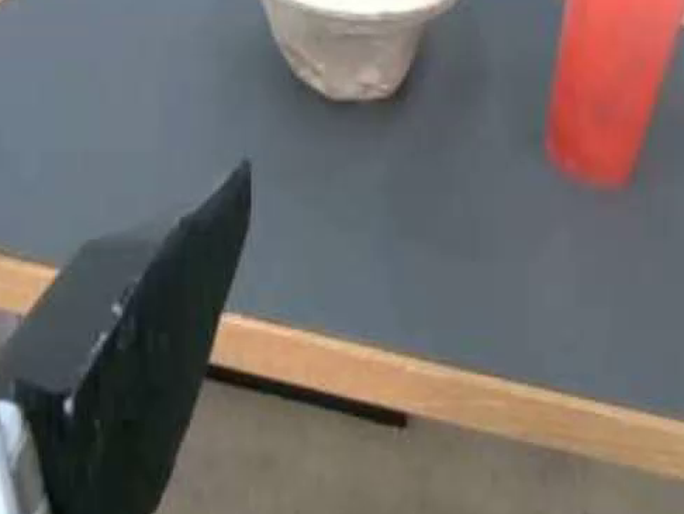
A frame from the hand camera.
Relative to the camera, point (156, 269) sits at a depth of 105 millimeters.
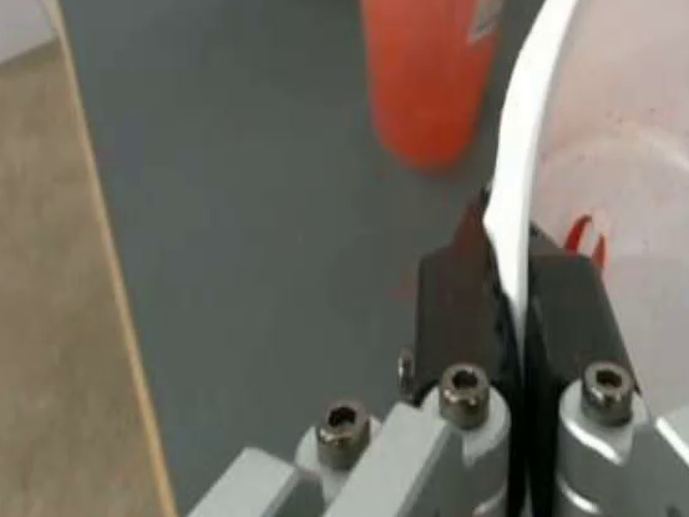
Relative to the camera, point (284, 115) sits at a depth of 336 millimeters.
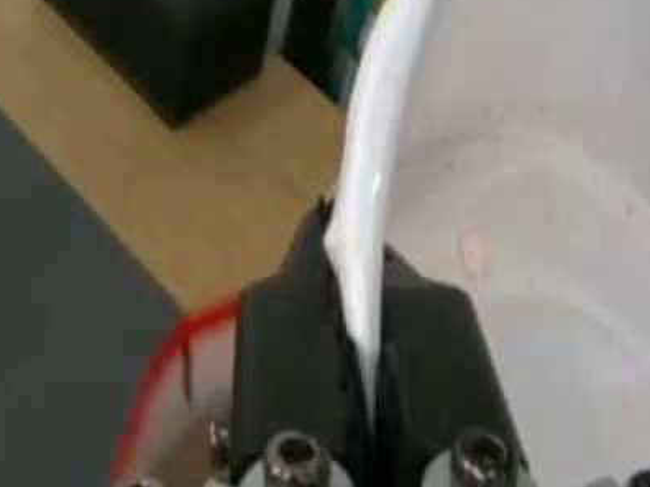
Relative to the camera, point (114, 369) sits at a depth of 553 millimeters.
